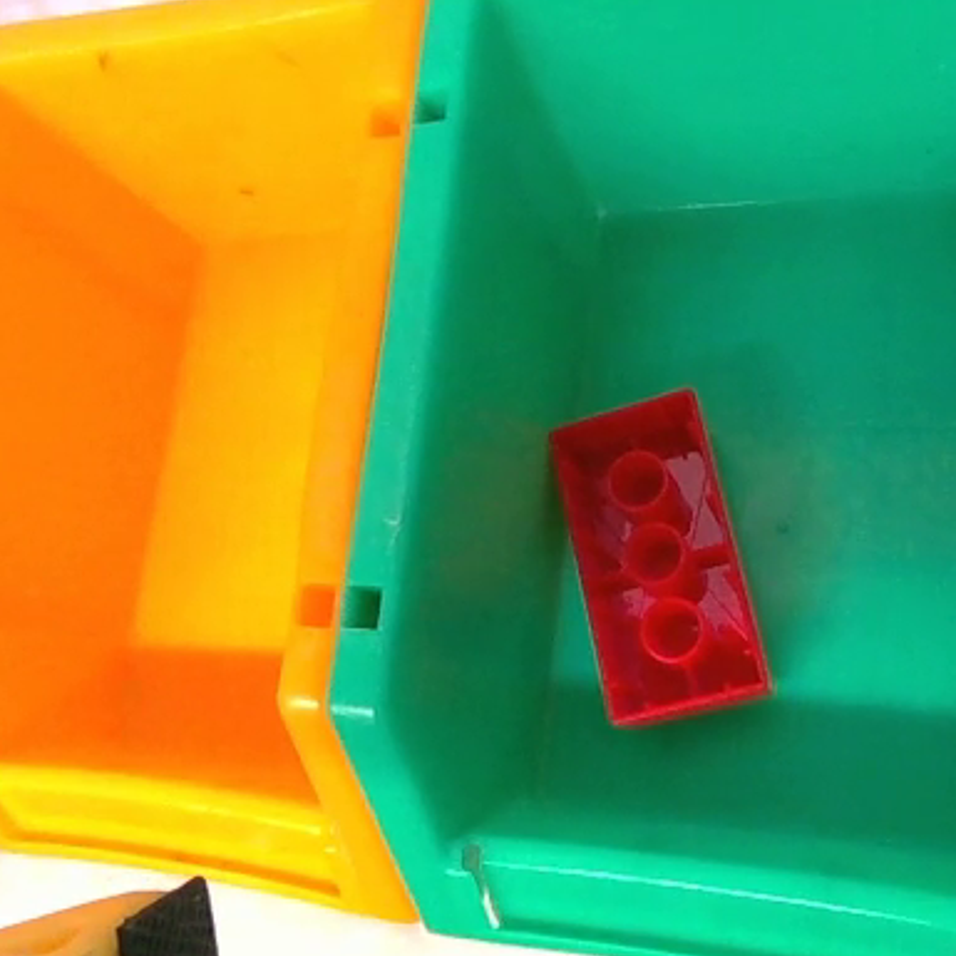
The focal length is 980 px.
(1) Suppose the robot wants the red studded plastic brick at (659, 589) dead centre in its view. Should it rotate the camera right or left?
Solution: right
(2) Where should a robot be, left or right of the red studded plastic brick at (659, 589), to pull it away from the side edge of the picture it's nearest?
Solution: left
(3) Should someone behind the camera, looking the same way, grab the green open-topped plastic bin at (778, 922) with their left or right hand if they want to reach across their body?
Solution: left
